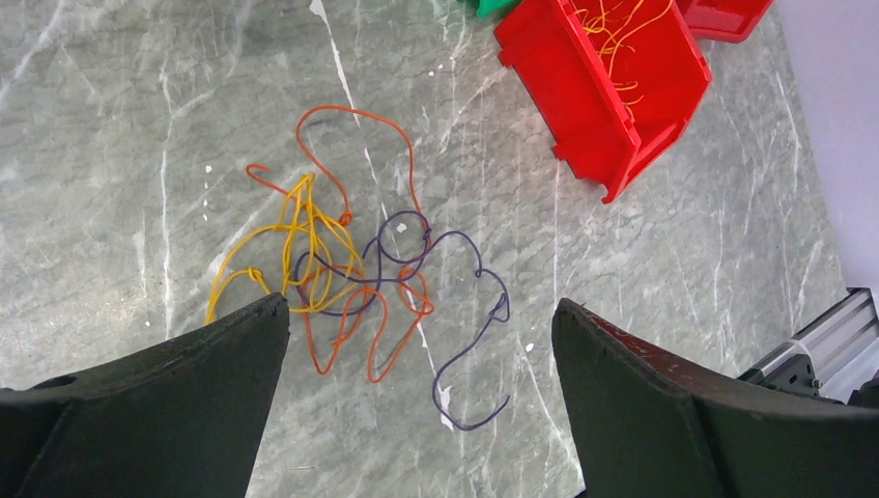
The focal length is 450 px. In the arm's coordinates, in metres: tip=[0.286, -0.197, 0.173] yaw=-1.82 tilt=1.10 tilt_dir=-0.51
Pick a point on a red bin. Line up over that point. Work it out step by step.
Red bin: pixel (612, 135)
Going straight down, the gripper lands at: (320, 310)
Offset right in the picture ≈ 0.195 m
Offset up in the picture ≈ 0.131 m
Picture right, in the arm's axes = (cos(yaw), sin(yaw)) = (cos(-1.82), sin(-1.82)) = (-0.247, -0.969)
Picture up, in the arm's axes = (-sin(yaw), cos(yaw)) = (0.969, -0.247)
Move = offset right × picture right + offset up × picture up = 0.195 × (-0.247, -0.969) + 0.131 × (0.969, -0.247) = (0.079, -0.221) m
Target = tip + move = (0.286, -0.197) + (0.079, -0.221) = (0.365, -0.418) m
Distance to move = √(0.079² + (-0.221)²) = 0.235 m
Already lined up (within 0.02 m)? 0.235 ≥ 0.02, so no
